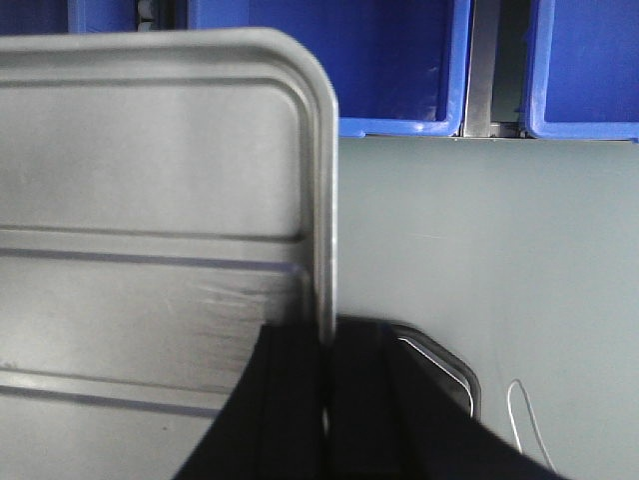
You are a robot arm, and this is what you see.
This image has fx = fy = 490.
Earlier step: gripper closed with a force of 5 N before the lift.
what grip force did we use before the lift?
5 N

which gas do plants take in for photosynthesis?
Carbon dioxide

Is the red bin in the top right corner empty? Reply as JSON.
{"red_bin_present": false, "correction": "the bin in the top right corner is blue", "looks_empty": "yes, in the part that's visible"}

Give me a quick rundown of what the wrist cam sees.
A grey ridged panel with a rounded corner fills the left side, and blue bins run along the top edge. The rest is mostly a plain grey-green surface, with a thin pale wire-like loop at lower right. A dark gripper shape comes in from the bottom center.

How much is the distance from the tray at pixel (x=151, y=200) to the point at (x=186, y=387)? (Unit: centimeters)
The distance separating the tray at pixel (x=151, y=200) and the point at (x=186, y=387) is roughly 5.2 centimeters.

What's the camera depth reading for the tray at pixel (x=151, y=200)? (Unit: centimeters)
The tray at pixel (x=151, y=200) is at a depth of 12.7 centimeters.

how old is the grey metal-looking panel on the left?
Can't tell from a photo.

